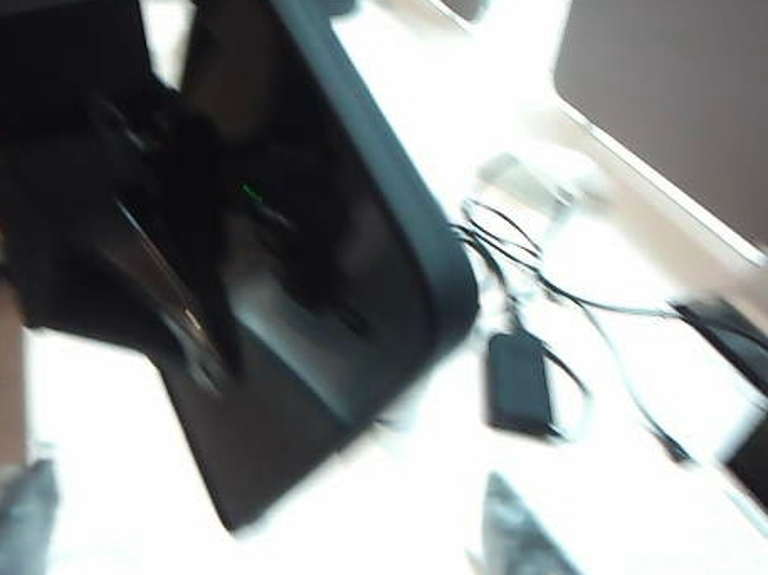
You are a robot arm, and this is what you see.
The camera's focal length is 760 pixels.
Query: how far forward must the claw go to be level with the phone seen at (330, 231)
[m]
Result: 0.040
